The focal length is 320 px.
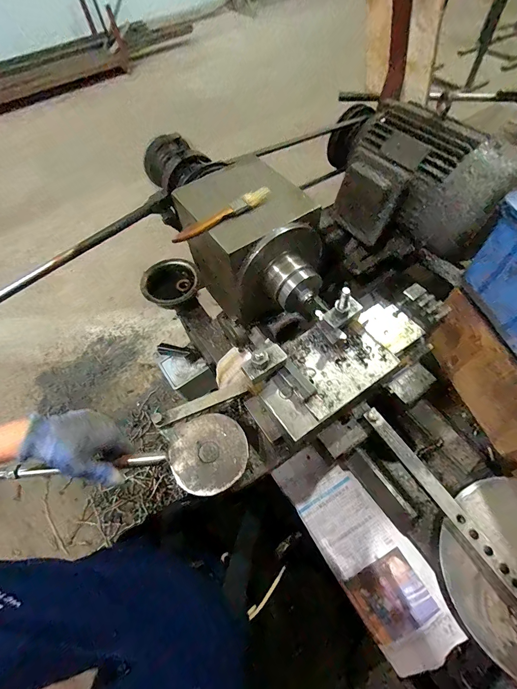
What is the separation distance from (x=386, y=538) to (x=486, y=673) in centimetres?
17.7

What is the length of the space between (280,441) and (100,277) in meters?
1.742

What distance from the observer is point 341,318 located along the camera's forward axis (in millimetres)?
413

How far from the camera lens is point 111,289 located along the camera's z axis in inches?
72.45

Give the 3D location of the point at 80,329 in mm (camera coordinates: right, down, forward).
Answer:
(-946, -82, 1687)

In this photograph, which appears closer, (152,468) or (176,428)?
(176,428)

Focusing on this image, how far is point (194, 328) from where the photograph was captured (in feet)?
2.403

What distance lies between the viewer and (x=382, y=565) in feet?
1.450

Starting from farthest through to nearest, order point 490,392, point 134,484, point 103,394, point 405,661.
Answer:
point 103,394
point 134,484
point 490,392
point 405,661

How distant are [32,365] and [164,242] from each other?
0.940m

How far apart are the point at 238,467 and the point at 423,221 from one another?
52.1cm

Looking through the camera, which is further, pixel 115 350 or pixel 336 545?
pixel 115 350

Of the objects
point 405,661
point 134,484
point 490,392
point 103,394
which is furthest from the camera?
point 103,394

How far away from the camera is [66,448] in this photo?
14.45 inches

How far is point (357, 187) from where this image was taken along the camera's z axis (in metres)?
0.552

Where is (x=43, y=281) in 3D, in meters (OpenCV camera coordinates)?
(-1.147, -0.337, 1.689)

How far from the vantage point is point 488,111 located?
1187 millimetres

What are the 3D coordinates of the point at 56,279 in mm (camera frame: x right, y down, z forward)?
(-1105, -353, 1731)

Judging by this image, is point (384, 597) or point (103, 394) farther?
point (103, 394)

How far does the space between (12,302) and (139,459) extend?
69.61 inches

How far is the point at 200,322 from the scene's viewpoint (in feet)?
2.429

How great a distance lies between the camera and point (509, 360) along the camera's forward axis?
1.491 ft

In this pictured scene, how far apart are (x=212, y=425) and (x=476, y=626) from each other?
35.1 cm
